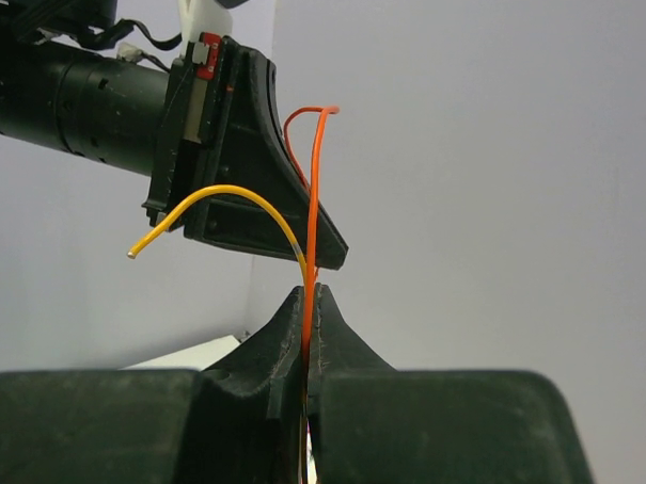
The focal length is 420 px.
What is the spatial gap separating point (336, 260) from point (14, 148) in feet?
1.49

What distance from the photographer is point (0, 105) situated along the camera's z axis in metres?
0.21

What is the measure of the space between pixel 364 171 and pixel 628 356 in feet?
1.09

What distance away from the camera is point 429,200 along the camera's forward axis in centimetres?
47.1

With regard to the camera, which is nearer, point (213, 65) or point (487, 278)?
point (213, 65)

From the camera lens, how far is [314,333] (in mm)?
99

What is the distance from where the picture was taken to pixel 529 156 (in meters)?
0.39

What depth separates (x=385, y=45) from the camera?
48.1 cm

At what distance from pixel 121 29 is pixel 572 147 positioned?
352 millimetres

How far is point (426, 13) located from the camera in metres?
0.44

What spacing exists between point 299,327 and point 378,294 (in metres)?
0.46

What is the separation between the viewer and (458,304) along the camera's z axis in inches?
18.28

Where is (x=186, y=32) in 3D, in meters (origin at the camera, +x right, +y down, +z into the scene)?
(-0.063, -0.096, 0.192)

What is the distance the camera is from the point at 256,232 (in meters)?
0.23

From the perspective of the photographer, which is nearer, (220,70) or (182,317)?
(220,70)

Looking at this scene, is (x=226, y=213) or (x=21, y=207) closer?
(x=226, y=213)

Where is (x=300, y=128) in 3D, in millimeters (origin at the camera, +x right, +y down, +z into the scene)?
(-32, -164, 607)
